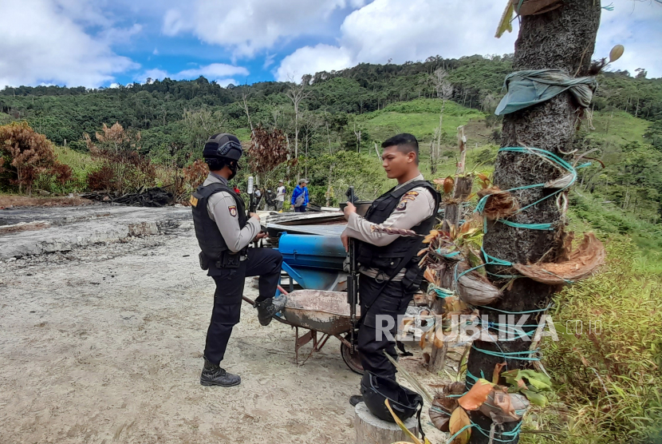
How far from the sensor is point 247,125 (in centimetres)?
5378

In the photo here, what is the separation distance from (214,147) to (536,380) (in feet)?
8.05

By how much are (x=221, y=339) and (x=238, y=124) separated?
56.3 metres

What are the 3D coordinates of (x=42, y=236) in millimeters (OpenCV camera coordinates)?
(-6172, 316, 7828)

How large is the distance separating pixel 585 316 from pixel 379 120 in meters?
62.2

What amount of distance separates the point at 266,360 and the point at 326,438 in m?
1.22

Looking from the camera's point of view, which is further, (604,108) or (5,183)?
(5,183)

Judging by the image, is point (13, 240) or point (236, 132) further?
point (236, 132)

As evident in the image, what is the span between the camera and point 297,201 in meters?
12.5

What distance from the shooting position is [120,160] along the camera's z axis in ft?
64.3

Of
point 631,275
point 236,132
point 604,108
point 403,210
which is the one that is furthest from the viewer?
point 236,132

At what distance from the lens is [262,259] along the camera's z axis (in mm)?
3184

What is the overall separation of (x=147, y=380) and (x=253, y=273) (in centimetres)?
123

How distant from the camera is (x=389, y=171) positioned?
2369 millimetres

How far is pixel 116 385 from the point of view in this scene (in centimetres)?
296

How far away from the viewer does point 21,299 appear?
15.5ft

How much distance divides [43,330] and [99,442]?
7.36 ft

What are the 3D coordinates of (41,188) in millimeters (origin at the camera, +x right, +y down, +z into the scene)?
(-14084, -1647, 17766)

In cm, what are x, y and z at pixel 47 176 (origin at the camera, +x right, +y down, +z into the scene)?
(-1377, -223, 1777)

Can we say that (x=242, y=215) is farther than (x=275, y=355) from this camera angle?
No

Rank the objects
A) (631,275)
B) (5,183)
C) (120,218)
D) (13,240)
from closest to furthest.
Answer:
1. (631,275)
2. (13,240)
3. (120,218)
4. (5,183)

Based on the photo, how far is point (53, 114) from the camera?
51438mm

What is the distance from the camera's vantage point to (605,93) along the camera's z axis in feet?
4.91
